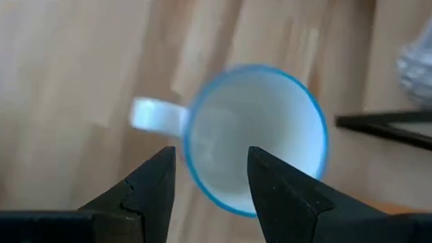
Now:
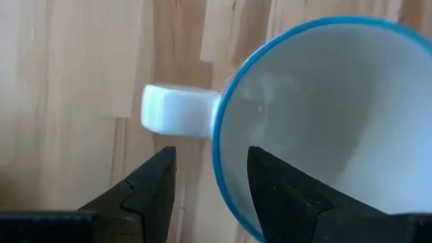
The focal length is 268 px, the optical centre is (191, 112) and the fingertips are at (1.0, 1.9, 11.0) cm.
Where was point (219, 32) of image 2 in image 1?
[189, 71]
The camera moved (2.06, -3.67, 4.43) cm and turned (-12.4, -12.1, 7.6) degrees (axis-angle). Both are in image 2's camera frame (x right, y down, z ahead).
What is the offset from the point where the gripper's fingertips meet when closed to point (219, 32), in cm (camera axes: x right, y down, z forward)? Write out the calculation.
Same point in image 1: (189, 71)
Lens distortion: small
With the camera's turn undone = (189, 71) rotated by (12.4, 12.1, -7.6) degrees = (238, 4)
Shift in y = 4 - 32 = -28 px
Pixels from centre = 4 - 112 = -108 px
Depth = (focal length * move down - pixels from centre * move ahead) / shift = (268 * (-3.67) - (-108) * 4.43) / (-28) = (-983.56 - (-478.44)) / (-28) = -505.12 / (-28) = 18.0 cm
Right of the camera = (x - centre x) * depth / focal length = (219 - 191) * 18.0 / 268 = 1.9 cm
Down from the camera = (y - centre y) * depth / focal length = (32 - 112) * 18.0 / 268 = -5.4 cm
From the fingertips = (right, down, depth) - fingertips = (1.9, -5.4, 18.0) - (1.0, 1.9, 11.0) = (0.9, -7.3, 7.0) cm
Would the fingertips close on that exact spot? no
